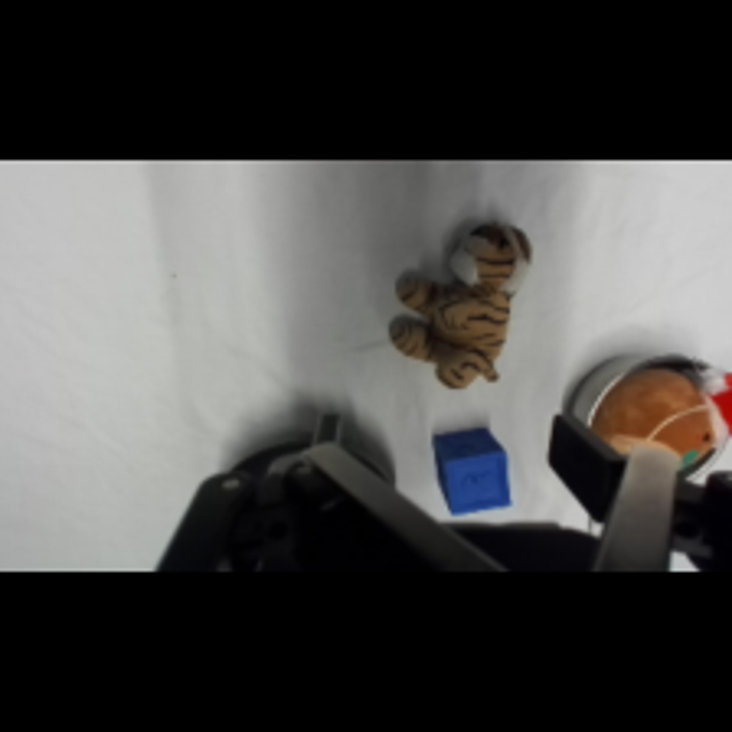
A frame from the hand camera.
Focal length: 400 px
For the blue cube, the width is 0.060 m.
